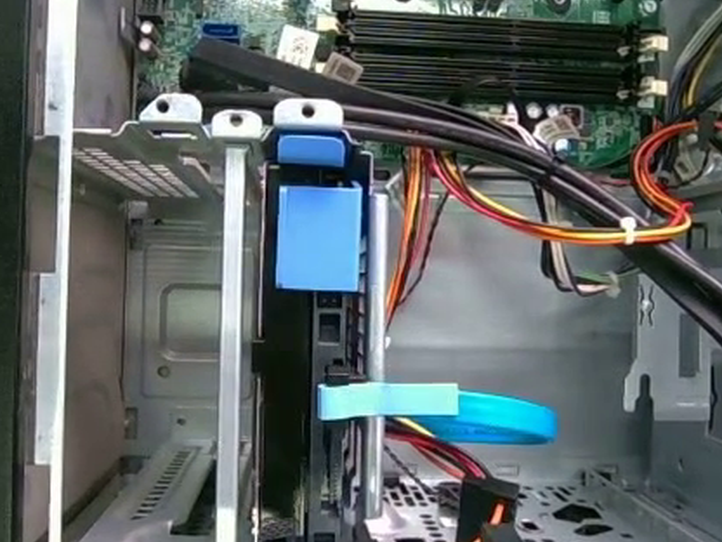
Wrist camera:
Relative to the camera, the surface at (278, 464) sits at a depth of 17.7 centimeters.
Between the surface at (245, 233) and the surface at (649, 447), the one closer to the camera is the surface at (245, 233).
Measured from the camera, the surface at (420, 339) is 33.3 centimeters away.
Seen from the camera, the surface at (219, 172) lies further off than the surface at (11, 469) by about 8.9 centimeters.
